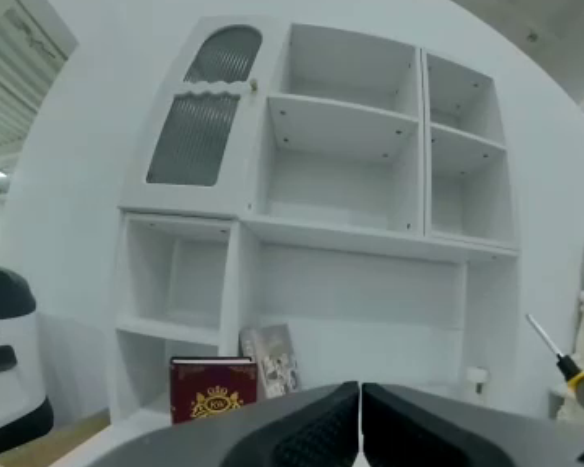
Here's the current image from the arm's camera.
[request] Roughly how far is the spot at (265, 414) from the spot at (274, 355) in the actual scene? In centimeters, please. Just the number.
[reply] 60.1
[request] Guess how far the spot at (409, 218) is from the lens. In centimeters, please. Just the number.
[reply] 56.7
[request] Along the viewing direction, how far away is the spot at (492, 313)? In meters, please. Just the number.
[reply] 0.537
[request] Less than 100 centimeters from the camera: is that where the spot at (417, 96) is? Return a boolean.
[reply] True
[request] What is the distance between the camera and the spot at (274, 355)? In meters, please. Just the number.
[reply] 0.615
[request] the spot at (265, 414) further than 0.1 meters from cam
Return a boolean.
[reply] False
